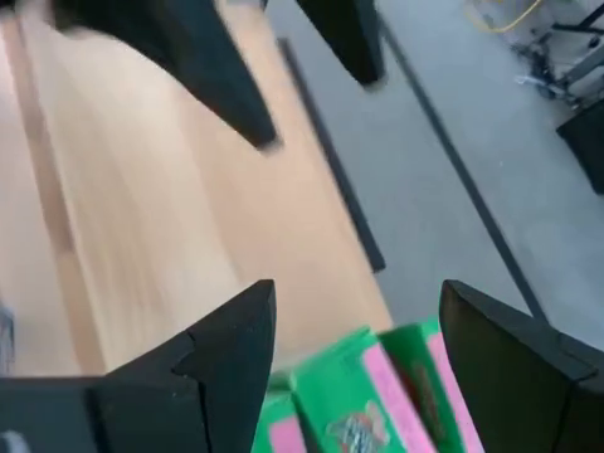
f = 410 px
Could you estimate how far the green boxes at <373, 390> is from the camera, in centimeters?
16.2 centimeters
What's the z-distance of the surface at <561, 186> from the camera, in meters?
2.091 meters
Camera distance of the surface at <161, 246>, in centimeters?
27.6 centimeters
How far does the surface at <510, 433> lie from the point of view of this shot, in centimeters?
7.1 centimeters
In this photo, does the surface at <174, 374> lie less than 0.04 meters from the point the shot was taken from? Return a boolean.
false
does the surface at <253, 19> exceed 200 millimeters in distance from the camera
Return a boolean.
true
